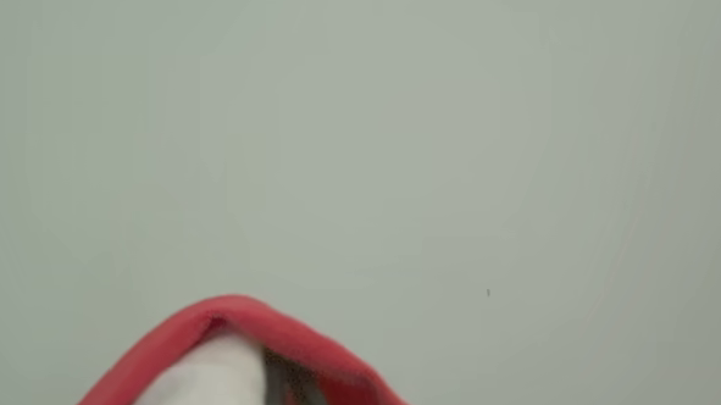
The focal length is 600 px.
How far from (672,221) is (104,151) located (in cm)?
61.4

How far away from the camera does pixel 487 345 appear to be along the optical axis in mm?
649

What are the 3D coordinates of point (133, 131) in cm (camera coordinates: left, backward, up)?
(26.6, -69.1, 8.5)

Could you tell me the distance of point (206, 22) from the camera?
2.247ft

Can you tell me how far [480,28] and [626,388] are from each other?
39.5 centimetres

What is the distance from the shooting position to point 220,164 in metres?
0.681

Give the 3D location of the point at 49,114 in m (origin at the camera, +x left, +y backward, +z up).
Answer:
(0.376, -0.701, 0.111)

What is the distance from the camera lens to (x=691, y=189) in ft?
2.088

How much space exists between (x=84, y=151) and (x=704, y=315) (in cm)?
69.3

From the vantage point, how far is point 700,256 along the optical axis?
63.3cm

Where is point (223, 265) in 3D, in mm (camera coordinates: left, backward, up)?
(159, -677, -71)

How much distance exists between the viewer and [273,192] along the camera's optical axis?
675 millimetres

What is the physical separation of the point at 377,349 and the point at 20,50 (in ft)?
1.823

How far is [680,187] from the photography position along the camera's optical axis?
0.637 m

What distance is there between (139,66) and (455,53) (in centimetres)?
34.8

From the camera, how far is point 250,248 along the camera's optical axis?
67.5 centimetres

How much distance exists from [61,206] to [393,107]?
41.0 cm

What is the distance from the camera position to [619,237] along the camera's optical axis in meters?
0.641
